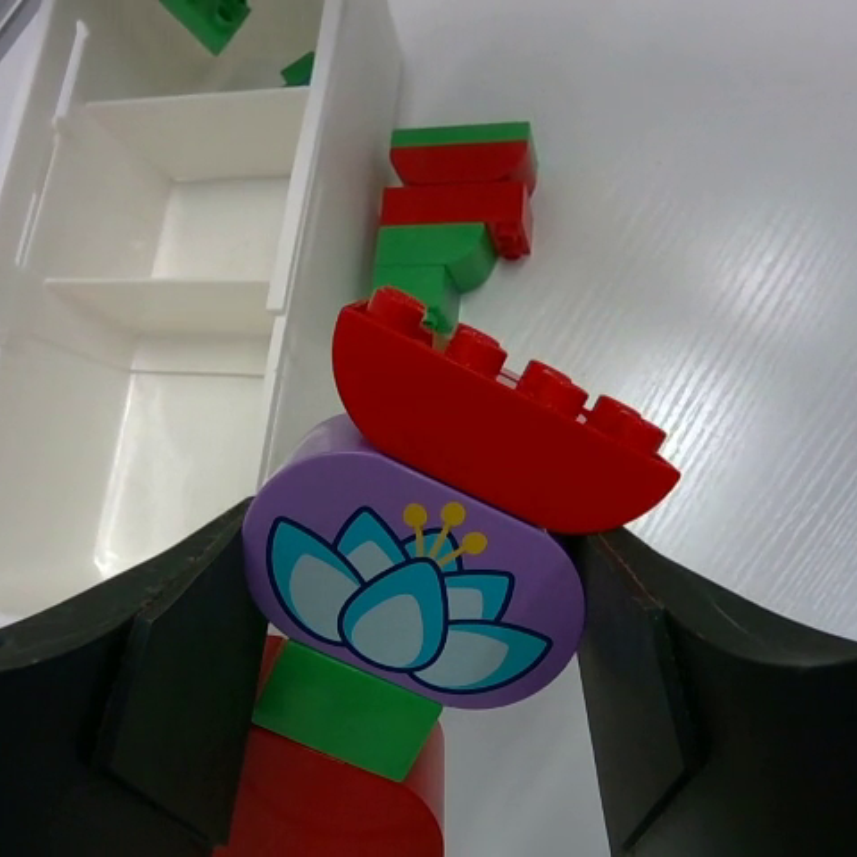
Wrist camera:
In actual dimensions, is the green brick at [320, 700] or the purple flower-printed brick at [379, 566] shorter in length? green brick
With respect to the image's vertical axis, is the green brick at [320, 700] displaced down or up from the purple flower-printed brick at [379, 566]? down
